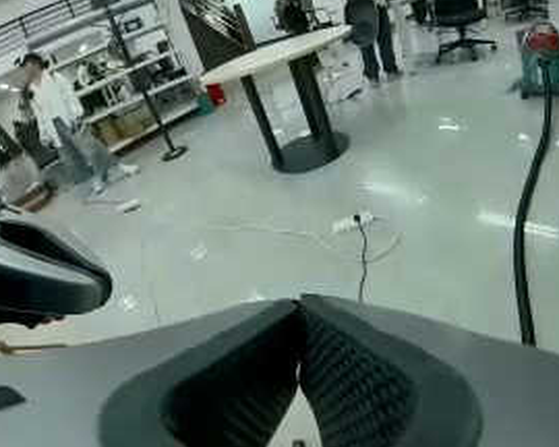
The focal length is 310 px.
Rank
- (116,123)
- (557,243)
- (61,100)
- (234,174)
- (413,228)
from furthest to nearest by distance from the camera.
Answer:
1. (116,123)
2. (61,100)
3. (234,174)
4. (413,228)
5. (557,243)

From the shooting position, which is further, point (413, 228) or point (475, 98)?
point (475, 98)

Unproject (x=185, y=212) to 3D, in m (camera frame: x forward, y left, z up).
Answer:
(2.142, 0.645, 0.066)

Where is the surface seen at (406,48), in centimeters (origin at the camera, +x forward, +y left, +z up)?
(264.0, -128.3, 170.3)

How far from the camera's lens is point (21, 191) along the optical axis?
373.3 centimetres

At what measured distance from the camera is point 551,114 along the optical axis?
1.420 metres

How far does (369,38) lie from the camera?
95.06 inches

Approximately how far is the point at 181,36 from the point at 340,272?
466.1cm

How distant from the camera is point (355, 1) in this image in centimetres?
230.9

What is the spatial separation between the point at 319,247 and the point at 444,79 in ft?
6.884

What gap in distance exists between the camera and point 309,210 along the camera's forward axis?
1.658 m

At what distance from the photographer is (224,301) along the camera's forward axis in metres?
1.374

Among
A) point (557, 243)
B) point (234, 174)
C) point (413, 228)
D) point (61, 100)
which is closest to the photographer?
point (557, 243)

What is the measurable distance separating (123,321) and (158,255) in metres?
0.463

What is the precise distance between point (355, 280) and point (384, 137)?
1.178 m

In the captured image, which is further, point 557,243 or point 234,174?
point 234,174

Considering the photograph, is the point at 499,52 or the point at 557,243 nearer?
the point at 557,243

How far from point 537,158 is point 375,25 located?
1.929 metres

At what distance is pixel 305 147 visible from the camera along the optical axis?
2.241 meters

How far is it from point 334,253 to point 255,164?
1218 millimetres

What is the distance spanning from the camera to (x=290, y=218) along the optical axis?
1.666m

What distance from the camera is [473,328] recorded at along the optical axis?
0.876 m

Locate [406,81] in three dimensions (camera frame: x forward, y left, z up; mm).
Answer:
(2634, -1228, 1319)
